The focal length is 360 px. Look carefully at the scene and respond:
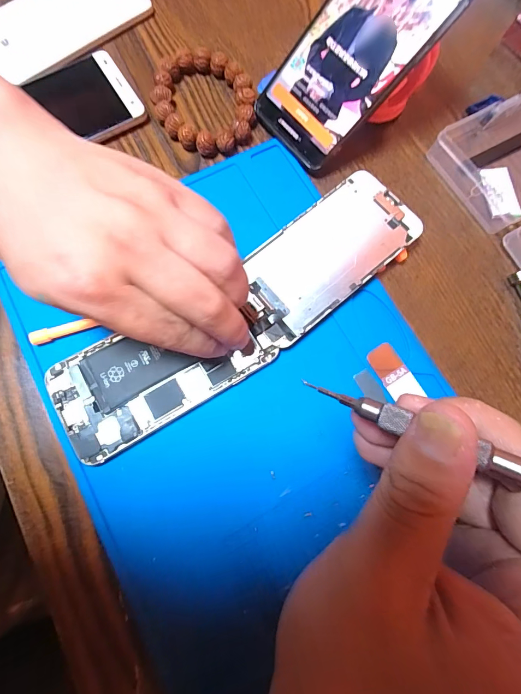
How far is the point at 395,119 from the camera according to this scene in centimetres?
27.8

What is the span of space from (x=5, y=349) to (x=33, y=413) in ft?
0.150

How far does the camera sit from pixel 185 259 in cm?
16.1

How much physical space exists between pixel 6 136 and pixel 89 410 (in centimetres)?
15.1

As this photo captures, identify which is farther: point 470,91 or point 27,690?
point 27,690

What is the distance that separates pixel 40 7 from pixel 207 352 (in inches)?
13.27

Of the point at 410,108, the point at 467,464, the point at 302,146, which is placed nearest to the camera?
the point at 467,464

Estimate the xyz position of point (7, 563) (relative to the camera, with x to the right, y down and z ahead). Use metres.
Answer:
(-0.265, 0.223, 0.390)

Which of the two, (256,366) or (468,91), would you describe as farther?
(468,91)

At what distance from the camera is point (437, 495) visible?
0.108 meters

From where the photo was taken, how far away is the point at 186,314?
16.5cm

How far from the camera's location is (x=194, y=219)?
166mm

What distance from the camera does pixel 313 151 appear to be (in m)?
0.253

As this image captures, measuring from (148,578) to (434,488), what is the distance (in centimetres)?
17.7

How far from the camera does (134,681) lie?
0.676 feet

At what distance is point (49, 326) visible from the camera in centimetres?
22.2

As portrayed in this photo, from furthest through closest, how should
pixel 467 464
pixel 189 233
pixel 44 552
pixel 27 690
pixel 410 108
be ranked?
1. pixel 27 690
2. pixel 410 108
3. pixel 44 552
4. pixel 189 233
5. pixel 467 464

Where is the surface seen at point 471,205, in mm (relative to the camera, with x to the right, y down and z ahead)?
(160, -110, 272)

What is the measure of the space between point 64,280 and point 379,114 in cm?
26.2

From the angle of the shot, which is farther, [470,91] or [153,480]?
[470,91]

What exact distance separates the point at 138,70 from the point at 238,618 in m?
0.393

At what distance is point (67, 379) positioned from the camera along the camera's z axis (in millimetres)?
221

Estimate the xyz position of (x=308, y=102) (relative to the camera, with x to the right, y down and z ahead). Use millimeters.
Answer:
(34, -178, 247)
